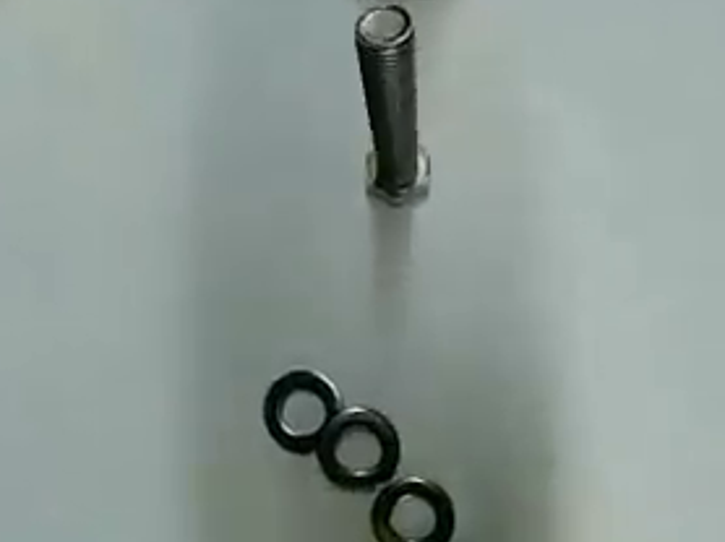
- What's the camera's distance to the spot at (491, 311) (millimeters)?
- 129 millimetres
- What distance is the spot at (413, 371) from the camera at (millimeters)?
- 128 millimetres
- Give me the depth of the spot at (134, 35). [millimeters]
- 164 millimetres
